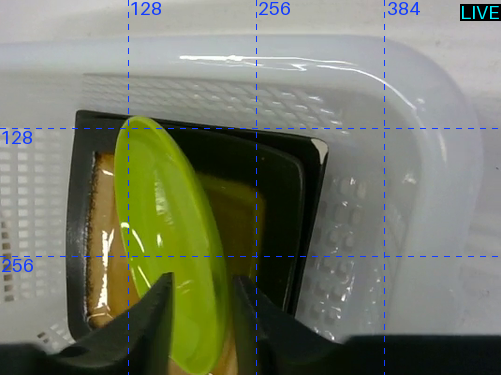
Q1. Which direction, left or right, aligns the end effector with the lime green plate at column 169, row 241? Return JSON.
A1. {"result": "left"}

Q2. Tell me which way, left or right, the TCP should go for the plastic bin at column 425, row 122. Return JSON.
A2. {"result": "right"}

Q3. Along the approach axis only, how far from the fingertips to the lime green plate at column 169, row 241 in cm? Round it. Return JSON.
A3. {"result_cm": 4}

